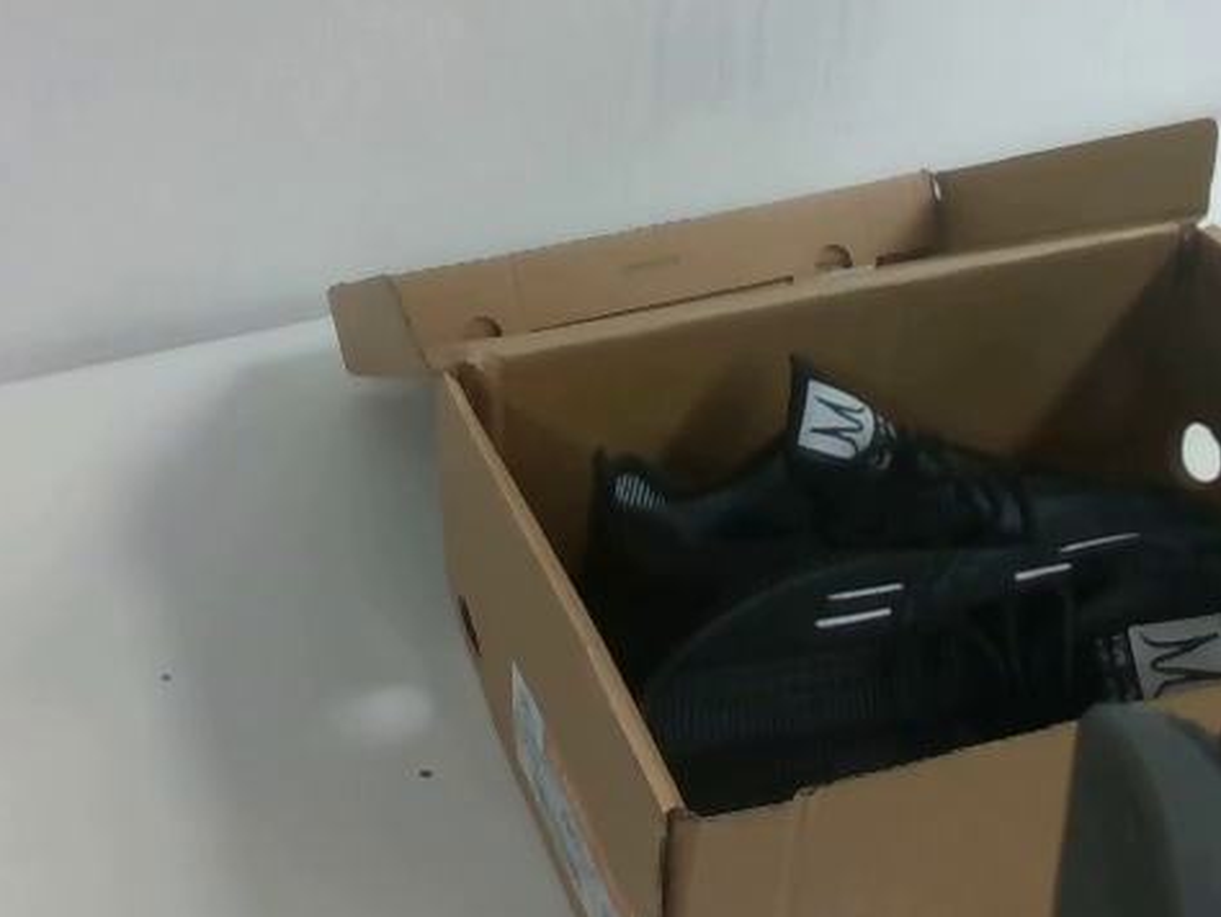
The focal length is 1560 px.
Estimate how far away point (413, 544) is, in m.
0.644
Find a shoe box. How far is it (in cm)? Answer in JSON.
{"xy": [1039, 310], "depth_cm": 60.9}
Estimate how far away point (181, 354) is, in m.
0.742
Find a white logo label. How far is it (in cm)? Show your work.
Position in the image: (1183, 652)
Opposite edges: (1176, 622), (1191, 684)
Apparent size = sqrt((1191 - 1176)**2 + (684 - 622)**2) = 64 px
Physical size ~ 1.8 cm
Distance = focal length * physical size / apparent size = 1560 * 1.8 / 64 = 43.9 cm
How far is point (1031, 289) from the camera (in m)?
0.601
